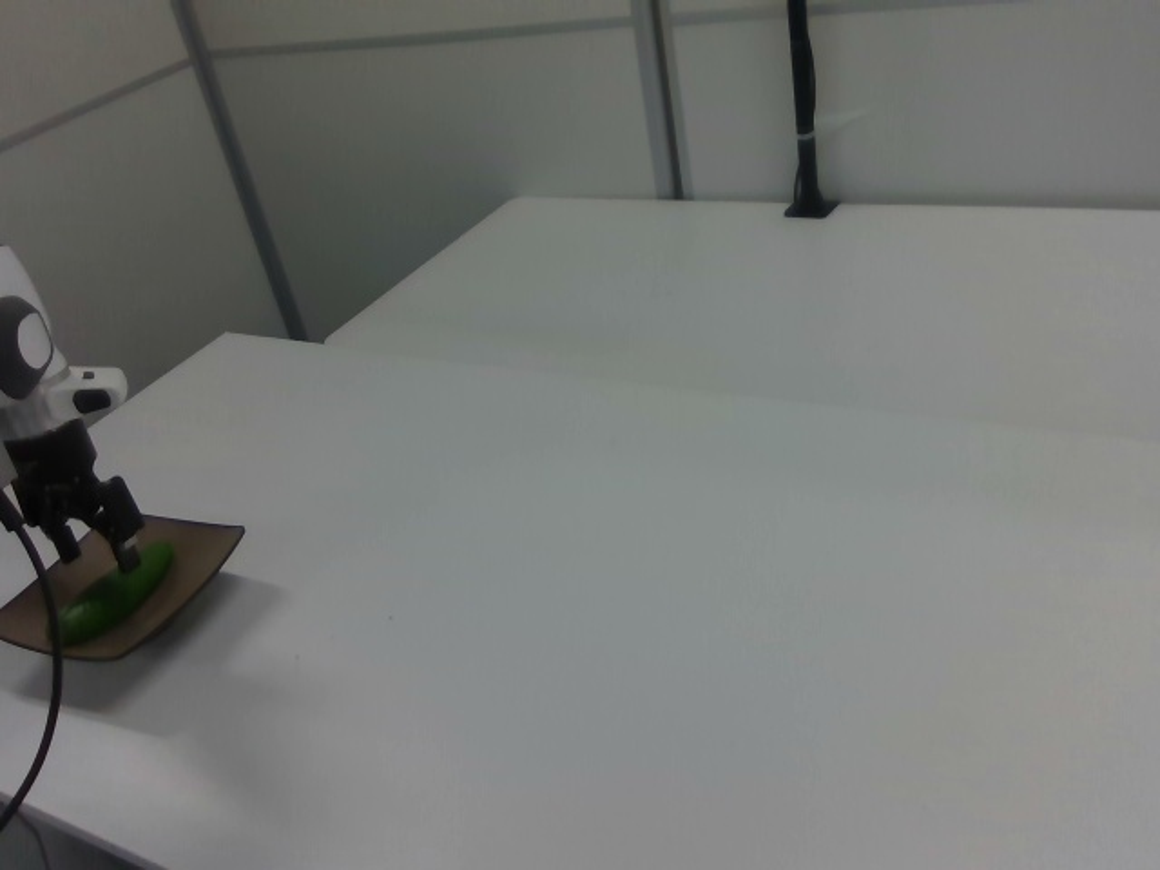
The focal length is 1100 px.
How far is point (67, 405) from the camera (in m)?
1.058
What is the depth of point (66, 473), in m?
1.081
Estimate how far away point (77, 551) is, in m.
1.185
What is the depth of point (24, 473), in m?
1.076
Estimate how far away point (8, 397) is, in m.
0.954
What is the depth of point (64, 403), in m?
1.055
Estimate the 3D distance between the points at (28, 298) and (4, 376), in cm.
11.8
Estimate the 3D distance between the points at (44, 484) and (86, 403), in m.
0.093
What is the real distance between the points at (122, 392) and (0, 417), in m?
0.109
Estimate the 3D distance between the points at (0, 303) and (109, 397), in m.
0.143
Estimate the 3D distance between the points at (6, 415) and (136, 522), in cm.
16.0
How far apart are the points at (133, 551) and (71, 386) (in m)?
0.184
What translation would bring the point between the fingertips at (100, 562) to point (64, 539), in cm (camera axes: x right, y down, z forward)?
-4.2, -2.4, 0.9
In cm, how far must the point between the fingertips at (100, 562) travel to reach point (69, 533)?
5.1
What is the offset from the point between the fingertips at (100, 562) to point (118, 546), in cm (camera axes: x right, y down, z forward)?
3.7, -2.2, -4.2
